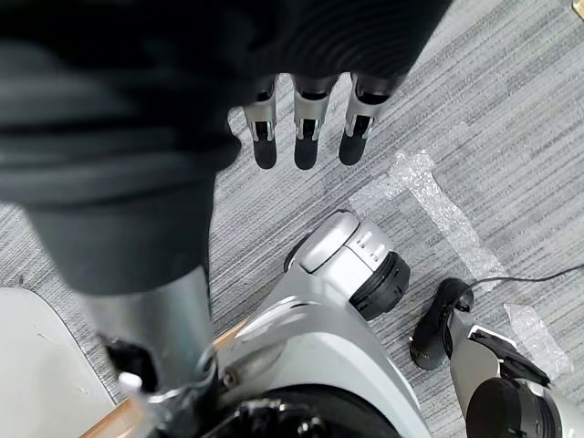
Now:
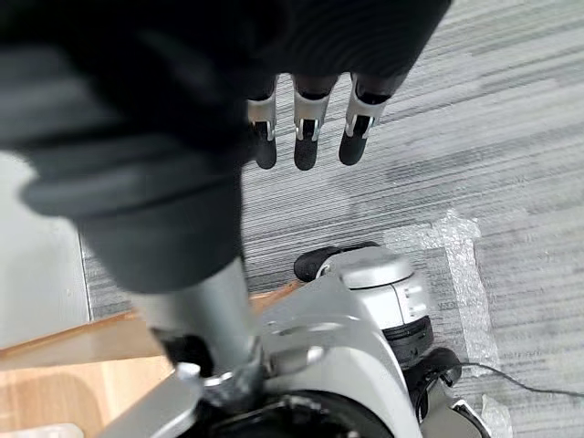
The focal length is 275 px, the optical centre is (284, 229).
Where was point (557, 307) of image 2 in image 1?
[531, 195]
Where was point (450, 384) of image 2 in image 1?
[468, 309]
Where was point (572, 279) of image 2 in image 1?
[533, 164]
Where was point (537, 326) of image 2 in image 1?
[522, 220]
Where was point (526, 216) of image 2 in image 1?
[467, 127]
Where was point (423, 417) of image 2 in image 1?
[451, 354]
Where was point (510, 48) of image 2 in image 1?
out of view
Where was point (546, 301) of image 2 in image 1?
[519, 195]
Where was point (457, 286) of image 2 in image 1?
[435, 218]
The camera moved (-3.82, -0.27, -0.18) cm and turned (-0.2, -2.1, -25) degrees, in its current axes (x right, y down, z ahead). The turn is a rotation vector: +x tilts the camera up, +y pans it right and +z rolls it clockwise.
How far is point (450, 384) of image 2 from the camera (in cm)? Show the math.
In image 1: (468, 309)
Lens distortion: small
Without the rotation = (468, 309) rotated by (0.2, 2.1, 25) degrees = (430, 384)
Shift in x = 430 − 450 = -20 px
Pixels from centre = 430 − 284 = 146 px
Depth = (focal length × move right − pixels from centre × move ahead) ÷ shift = (275 × (-3.82) − 146 × (-0.18)) ÷ (-20) = (-1050.5 − (-26.28)) ÷ (-20) = -1024.22 ÷ (-20) = 51.2 cm
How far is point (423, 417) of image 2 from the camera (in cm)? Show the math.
In image 1: (451, 354)
Lens distortion: small
Without the rotation = (451, 354) rotated by (0.2, 2.1, 25) degrees = (394, 417)
Shift in x = 394 − 423 = -29 px
Pixels from centre = 394 − 284 = 110 px
Depth = (focal length × move right − pixels from centre × move ahead) ÷ shift = (275 × (-3.82) − 110 × (-0.18)) ÷ (-29) = (-1050.5 − (-19.8)) ÷ (-29) = -1030.7 ÷ (-29) = 35.5 cm
